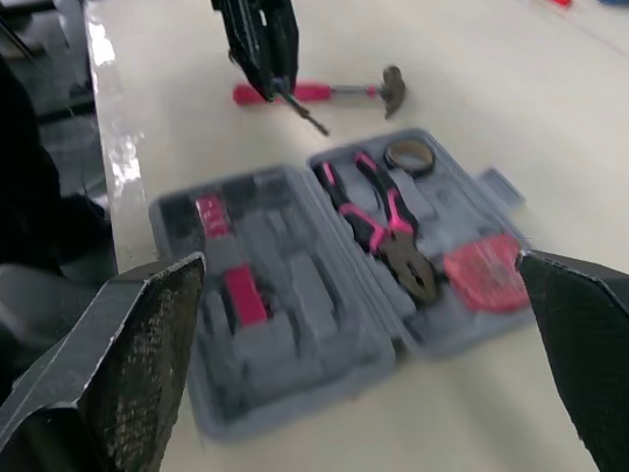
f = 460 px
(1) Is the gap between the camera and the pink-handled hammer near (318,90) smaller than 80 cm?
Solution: Yes.
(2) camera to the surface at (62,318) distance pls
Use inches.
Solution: 16.4 in.
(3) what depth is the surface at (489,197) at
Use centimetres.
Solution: 34.1 cm.
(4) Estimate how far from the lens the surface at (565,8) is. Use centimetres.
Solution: 58.1 cm.
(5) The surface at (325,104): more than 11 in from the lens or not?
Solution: Yes.
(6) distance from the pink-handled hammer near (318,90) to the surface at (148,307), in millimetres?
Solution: 416 mm.
